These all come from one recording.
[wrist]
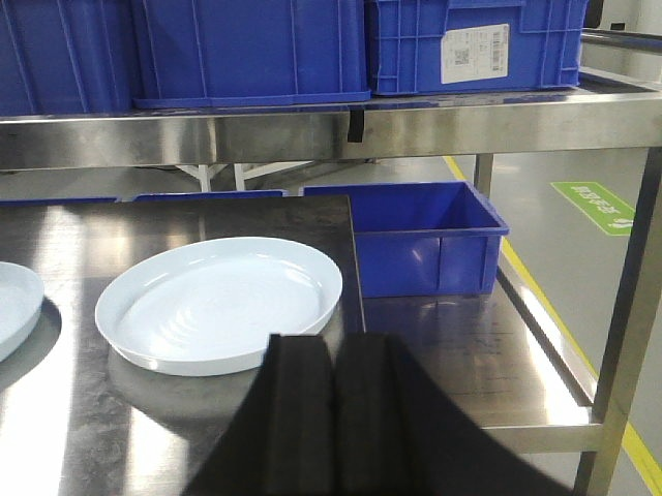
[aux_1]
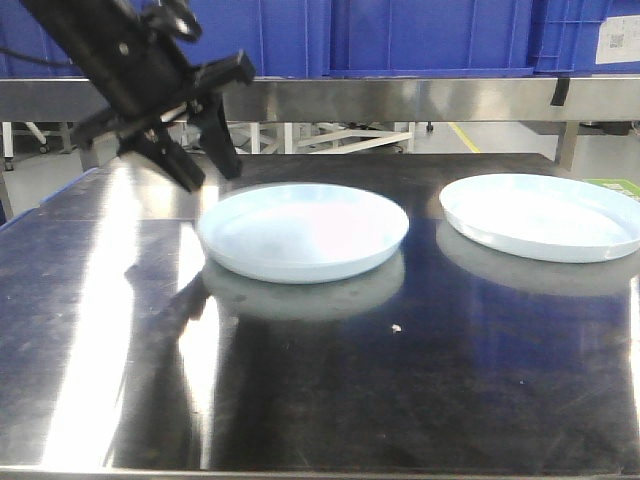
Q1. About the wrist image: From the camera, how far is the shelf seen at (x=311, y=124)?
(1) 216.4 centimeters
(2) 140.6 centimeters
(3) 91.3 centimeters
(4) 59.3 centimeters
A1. 4

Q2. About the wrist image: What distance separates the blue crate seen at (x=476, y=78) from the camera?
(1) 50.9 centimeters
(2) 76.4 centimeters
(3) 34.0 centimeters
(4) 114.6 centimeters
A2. 2

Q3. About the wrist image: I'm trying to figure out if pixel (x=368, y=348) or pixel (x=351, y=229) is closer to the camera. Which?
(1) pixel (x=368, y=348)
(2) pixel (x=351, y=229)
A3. 1

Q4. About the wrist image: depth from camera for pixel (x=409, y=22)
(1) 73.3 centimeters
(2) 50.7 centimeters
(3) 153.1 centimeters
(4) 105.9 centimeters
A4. 1

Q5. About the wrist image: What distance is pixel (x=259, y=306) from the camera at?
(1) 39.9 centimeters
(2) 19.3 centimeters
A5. 1

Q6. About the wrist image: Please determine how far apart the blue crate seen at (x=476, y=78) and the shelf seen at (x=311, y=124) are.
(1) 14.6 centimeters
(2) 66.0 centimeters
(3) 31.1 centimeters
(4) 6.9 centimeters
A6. 3

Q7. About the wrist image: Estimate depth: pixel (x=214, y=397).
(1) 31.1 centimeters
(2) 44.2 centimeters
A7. 1

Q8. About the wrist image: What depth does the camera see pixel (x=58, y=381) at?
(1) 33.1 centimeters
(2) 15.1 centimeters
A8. 1

